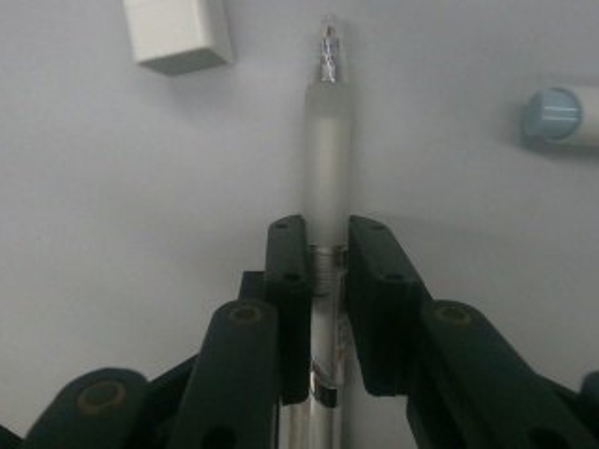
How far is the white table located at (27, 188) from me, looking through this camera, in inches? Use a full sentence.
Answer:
In camera coordinates, the white table located at (27, 188) has a depth of 4.7 in.
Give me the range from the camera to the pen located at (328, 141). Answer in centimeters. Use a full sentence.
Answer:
From where the picture was taken, the pen located at (328, 141) is about 8.2 cm away.
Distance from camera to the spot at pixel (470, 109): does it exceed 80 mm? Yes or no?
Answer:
Yes
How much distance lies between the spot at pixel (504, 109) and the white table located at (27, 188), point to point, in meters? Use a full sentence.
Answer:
The 3D distance between the spot at pixel (504, 109) and the white table located at (27, 188) comes to 0.134 m.
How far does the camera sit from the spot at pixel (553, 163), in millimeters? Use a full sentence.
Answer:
In this image, the depth of the spot at pixel (553, 163) is roughly 102 mm.
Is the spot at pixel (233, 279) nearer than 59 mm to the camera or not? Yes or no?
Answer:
No
